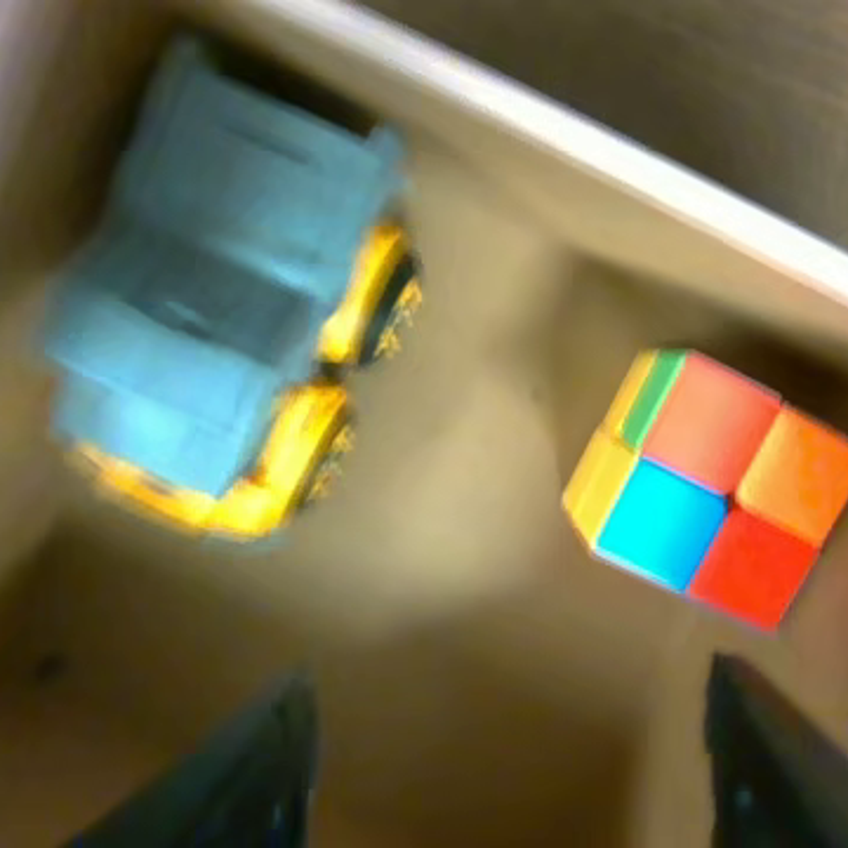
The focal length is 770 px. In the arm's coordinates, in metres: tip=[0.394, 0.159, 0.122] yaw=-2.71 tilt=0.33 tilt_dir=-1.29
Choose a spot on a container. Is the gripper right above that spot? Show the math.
Container: pixel (3, 639)
Spot straight below the gripper: (469, 498)
Offset right in the picture ≈ -0.130 m
Offset up in the picture ≈ -0.038 m
Picture right, in the arm's axes = (cos(yaw), sin(yaw)) = (cos(-2.71), sin(-2.71)) = (-0.908, -0.418)
Picture up, in the arm's axes = (-sin(yaw), cos(yaw)) = (0.418, -0.908)
Move = offset right × picture right + offset up × picture up = -0.130 × (-0.908, -0.418) + (-0.038) × (0.418, -0.908) = (0.102, 0.089) m
Target = tip + move = (0.394, 0.159) + (0.102, 0.089) = (0.496, 0.248) m
Distance to move = √(0.102² + 0.089²) = 0.135 m
Lined up (within 0.02 m)? 0.135 ≥ 0.02, so no
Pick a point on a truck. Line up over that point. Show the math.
Truck: pixel (239, 286)
Spot straight below the gripper: (469, 498)
Offset right in the picture ≈ -0.045 m
Offset up in the picture ≈ 0.055 m
Picture right, in the arm's axes = (cos(yaw), sin(yaw)) = (cos(-2.71), sin(-2.71)) = (-0.908, -0.418)
Picture up, in the arm's axes = (-sin(yaw), cos(yaw)) = (0.418, -0.908)
Move = offset right × picture right + offset up × picture up = -0.045 × (-0.908, -0.418) + 0.055 × (0.418, -0.908) = (0.064, -0.031) m
Target = tip + move = (0.394, 0.159) + (0.064, -0.031) = (0.458, 0.128) m
Distance to move = √(0.064² + (-0.031)²) = 0.071 m
Lined up before the move (within 0.02 m)? 0.071 ≥ 0.02, so no
